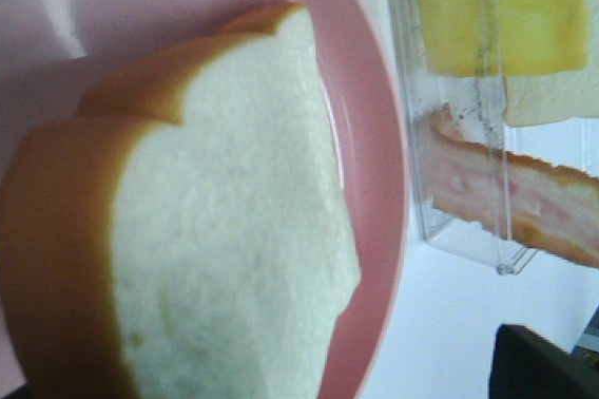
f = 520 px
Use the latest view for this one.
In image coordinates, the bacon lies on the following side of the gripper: right.
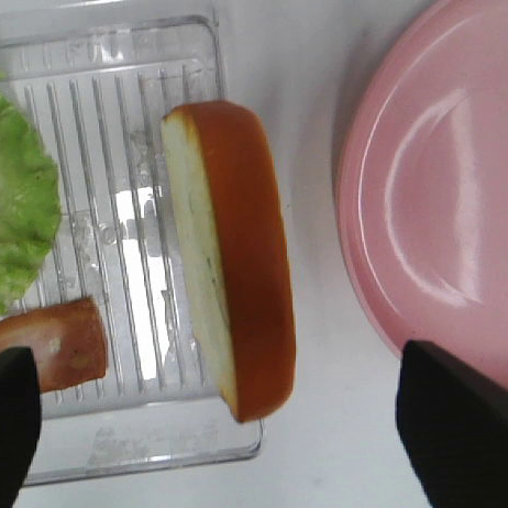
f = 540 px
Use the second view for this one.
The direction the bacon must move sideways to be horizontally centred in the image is right.
